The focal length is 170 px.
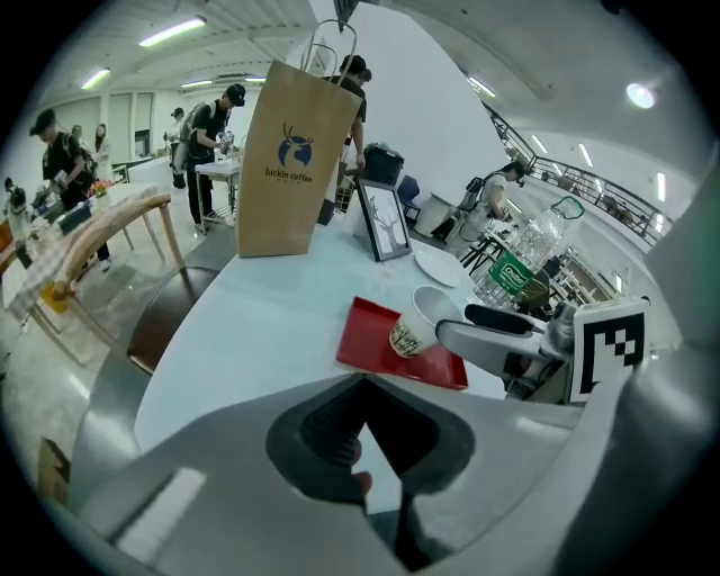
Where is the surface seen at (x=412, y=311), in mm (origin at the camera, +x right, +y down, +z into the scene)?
(58, 24, 191)

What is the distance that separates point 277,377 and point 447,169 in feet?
11.03

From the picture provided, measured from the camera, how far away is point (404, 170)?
2346 millimetres

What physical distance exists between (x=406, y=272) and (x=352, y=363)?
268mm

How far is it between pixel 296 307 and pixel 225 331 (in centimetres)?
9.6

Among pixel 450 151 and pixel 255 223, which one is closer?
pixel 255 223

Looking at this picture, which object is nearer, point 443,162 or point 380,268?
point 380,268

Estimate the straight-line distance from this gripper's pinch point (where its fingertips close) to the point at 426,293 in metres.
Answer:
0.14

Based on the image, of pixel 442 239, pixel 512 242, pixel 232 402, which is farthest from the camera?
pixel 442 239

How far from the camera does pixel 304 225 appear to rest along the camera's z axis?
10.56 inches

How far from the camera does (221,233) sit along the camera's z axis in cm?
134.6

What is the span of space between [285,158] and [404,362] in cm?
31.5

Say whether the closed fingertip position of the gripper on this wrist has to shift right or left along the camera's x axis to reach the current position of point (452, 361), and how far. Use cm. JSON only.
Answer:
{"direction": "right", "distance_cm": 14.0}

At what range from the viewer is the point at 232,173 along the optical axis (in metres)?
1.14

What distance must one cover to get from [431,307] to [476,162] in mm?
3521

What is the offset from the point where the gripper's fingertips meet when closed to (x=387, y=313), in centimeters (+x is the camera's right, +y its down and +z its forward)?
(3.3, -1.6, 15.9)

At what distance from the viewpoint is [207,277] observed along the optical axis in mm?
1011

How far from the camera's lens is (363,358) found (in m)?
0.21

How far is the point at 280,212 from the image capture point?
227 millimetres

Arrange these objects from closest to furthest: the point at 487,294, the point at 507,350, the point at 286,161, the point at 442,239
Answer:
the point at 507,350, the point at 286,161, the point at 487,294, the point at 442,239

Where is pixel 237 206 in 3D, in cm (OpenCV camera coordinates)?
(-16.9, -11.4, 18.8)

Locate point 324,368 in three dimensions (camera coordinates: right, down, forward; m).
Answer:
(-0.043, 0.091, 0.184)

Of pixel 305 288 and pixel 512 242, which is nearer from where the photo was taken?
pixel 305 288

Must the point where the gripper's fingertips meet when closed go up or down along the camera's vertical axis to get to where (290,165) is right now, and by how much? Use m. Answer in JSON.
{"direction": "up", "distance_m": 0.217}

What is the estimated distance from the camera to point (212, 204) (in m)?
1.48

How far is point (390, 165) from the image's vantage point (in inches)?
74.71

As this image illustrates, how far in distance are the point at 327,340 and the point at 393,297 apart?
0.509ft
